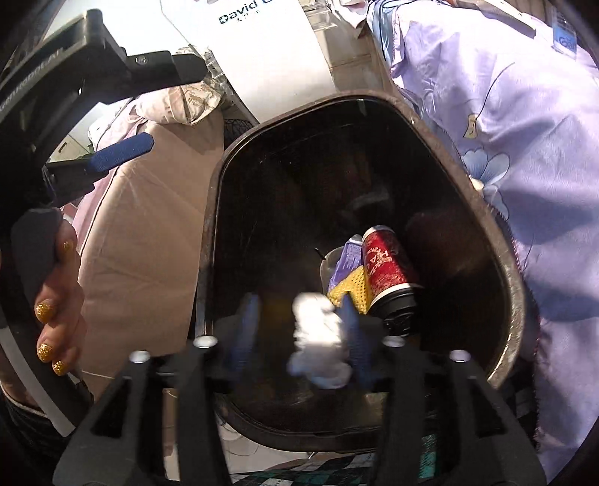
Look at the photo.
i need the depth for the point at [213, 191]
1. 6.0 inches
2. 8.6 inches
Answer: 2
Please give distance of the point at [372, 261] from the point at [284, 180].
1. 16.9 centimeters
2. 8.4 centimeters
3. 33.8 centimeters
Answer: 1
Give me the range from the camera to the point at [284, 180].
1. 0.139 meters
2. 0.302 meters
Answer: 2
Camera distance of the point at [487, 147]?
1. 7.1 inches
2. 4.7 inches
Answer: 1
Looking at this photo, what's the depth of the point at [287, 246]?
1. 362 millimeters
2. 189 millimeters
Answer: 1
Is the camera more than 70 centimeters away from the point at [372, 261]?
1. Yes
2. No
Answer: 2
